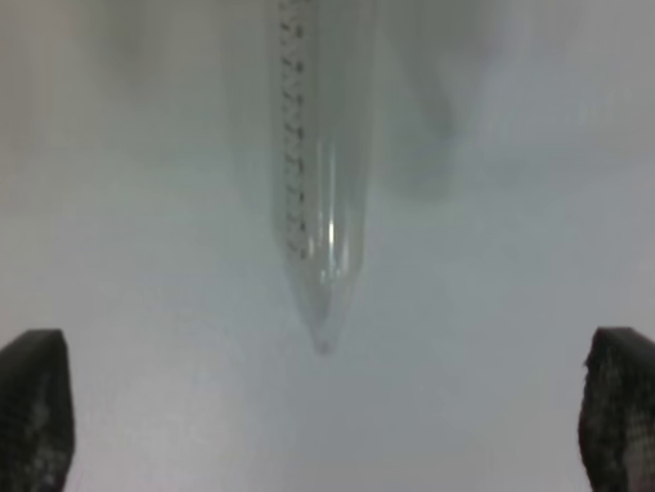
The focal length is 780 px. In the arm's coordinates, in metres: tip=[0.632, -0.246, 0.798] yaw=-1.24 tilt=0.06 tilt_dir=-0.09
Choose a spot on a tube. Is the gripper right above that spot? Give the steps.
Tube: pixel (326, 130)
Going straight down, the gripper lands at: (300, 247)
Error right in the image ≈ 0.005 m
Error up in the image ≈ 0.026 m
Image right, in the arm's axes = (cos(yaw), sin(yaw)) = (cos(-1.24), sin(-1.24)) = (0.325, -0.946)
Image up, in the arm's axes = (-sin(yaw), cos(yaw)) = (0.946, 0.325)
Move = error right × image right + error up × image up = 0.005 × (0.325, -0.946) + 0.026 × (0.946, 0.325) = (0.026, 0.004) m
Target = tip + move = (0.632, -0.246) + (0.026, 0.004) = (0.658, -0.242) m
Distance to move = √(0.026² + 0.004²) = 0.026 m
Lined up (within 0.02 m)? 0.026 ≥ 0.02, so no
